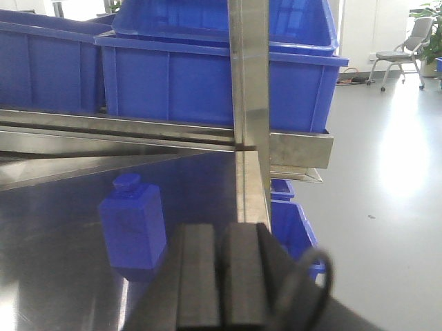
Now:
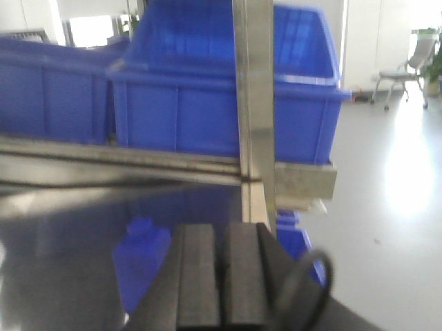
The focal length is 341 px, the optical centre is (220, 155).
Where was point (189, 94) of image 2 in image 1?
[181, 60]
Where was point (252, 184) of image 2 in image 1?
[246, 152]
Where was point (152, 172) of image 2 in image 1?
[144, 141]
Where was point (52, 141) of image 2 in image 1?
[40, 110]
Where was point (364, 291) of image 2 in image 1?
[359, 266]
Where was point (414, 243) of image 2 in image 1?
[408, 219]
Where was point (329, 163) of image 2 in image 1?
[326, 132]
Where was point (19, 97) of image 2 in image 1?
[5, 65]
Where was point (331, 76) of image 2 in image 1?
[328, 44]
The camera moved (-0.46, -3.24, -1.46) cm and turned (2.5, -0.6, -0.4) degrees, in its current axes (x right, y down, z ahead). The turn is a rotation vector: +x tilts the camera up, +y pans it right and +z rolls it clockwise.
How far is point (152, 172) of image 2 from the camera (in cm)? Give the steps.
In image 1: (144, 141)
Lens distortion: small
With the camera's turn undone = (144, 141) rotated by (-2.5, 0.6, 0.4) degrees = (148, 155)
Parallax in y = 155 - 172 = -17 px
Pixels from centre = 155 - 155 = 0 px
Depth = (focal length · move down - pixels from centre · move ahead) / parallax = (341 · (-3.24) - 0 · (-1.46)) / (-17) = (-1104.84 - 0) / (-17) = -1104.84 / (-17) = 65.0 cm
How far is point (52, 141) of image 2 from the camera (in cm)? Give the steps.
In image 1: (40, 110)
Lens distortion: small
With the camera's turn undone = (40, 110) rotated by (-2.5, 0.6, 0.4) degrees = (46, 124)
Parallax in y = 124 - 141 = -17 px
Pixels from centre = 124 - 155 = -31 px
Depth = (focal length · move down - pixels from centre · move ahead) / parallax = (341 · (-3.24) - (-31) · (-1.46)) / (-17) = (-1104.84 - 45.26) / (-17) = -1150.1 / (-17) = 67.7 cm
